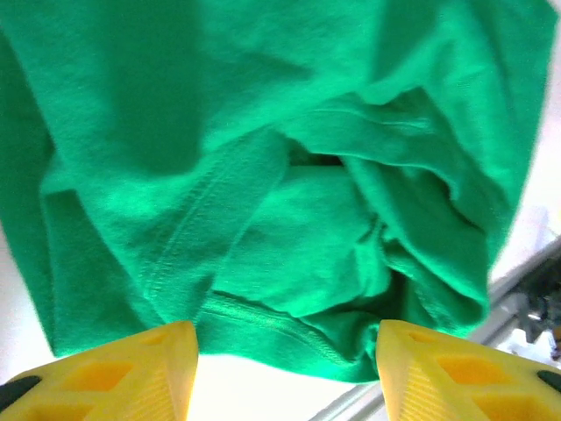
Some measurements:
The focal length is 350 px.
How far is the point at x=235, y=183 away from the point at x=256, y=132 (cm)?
2 centimeters.
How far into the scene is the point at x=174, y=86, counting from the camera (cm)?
11 centimeters.
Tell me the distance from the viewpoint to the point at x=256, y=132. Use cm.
12 centimeters.
